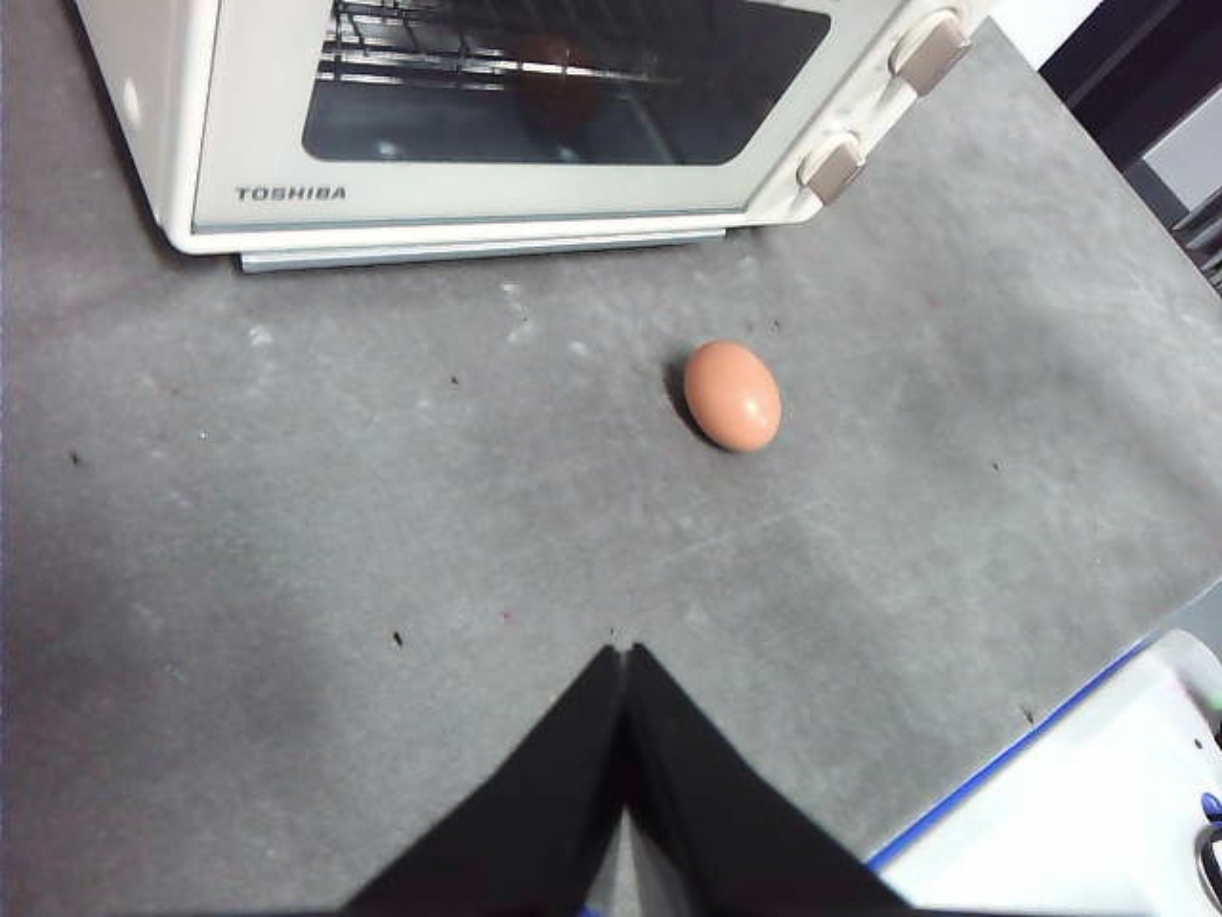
| the egg at <736, 396> grasp width | 4.8 cm |
| depth at the egg at <736, 396> | 42.9 cm |
